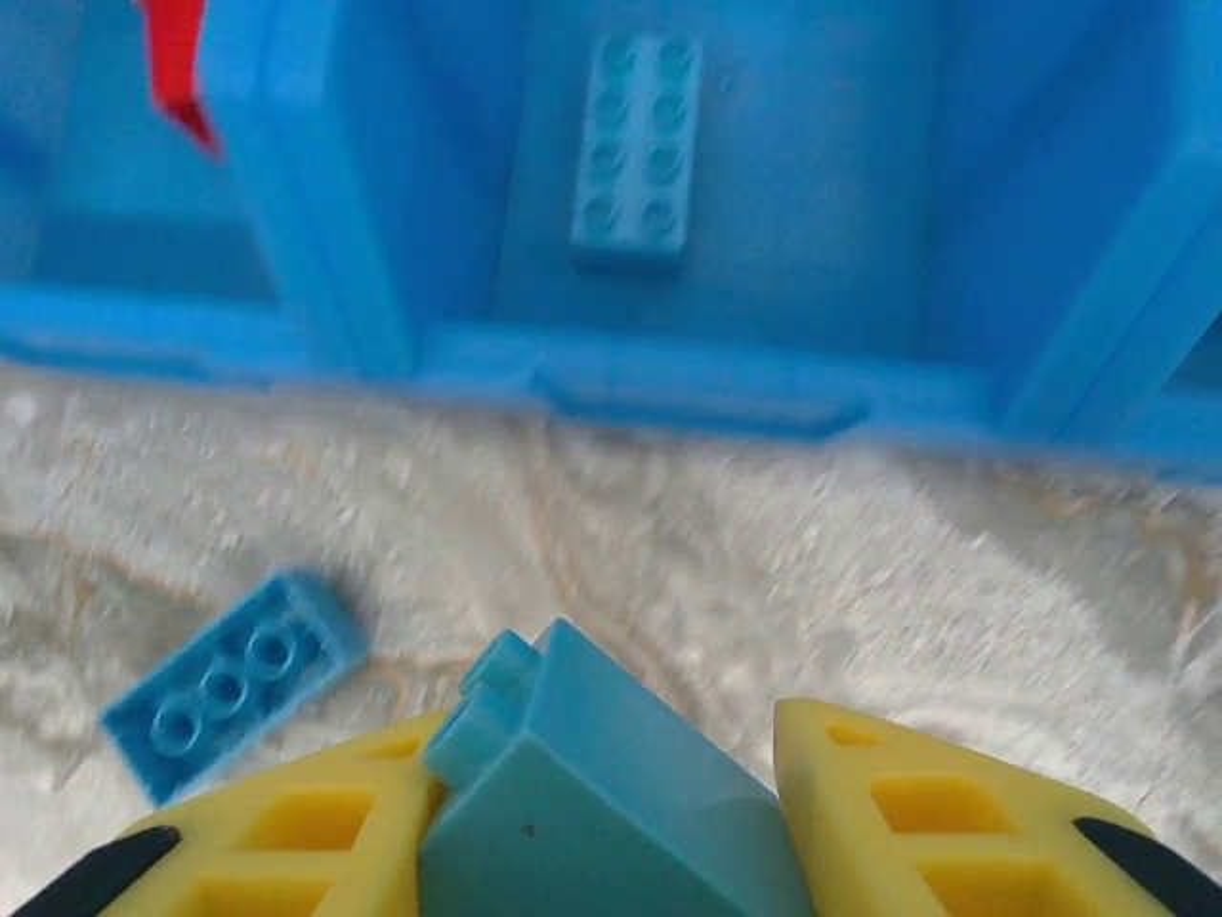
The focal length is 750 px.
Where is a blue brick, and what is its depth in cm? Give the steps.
Position in the image: (291, 640)
Endpoints: (197, 636), (268, 730)
Size in pixels = √((268 - 197)² + (730 - 636)²) = 118 px
True size ≈ 3.3 cm
Distance = focal length × true size / size in pixels = 750 × 3.3 / 118 = 21.0 cm
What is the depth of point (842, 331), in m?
0.217
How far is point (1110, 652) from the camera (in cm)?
20.4
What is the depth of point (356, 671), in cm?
21.8
